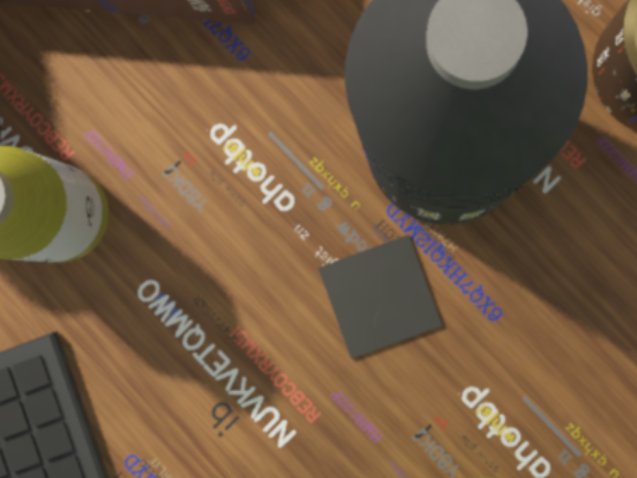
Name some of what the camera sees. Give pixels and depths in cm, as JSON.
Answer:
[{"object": "tile", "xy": [380, 295], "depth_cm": 68.8}, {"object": "bottle", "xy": [463, 85], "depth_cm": 39.2}]

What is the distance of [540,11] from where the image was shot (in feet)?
1.417

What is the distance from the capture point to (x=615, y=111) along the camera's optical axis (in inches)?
26.31

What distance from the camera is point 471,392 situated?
0.686 metres

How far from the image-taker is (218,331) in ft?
2.287

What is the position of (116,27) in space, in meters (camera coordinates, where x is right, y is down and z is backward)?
(-0.113, -0.118, -0.707)

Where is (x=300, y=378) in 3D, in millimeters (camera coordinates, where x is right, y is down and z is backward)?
(-10, 76, -693)

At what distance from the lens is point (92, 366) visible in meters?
0.701

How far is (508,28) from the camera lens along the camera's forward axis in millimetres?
381

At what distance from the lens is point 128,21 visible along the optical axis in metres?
0.707

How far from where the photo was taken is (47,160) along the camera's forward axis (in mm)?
620
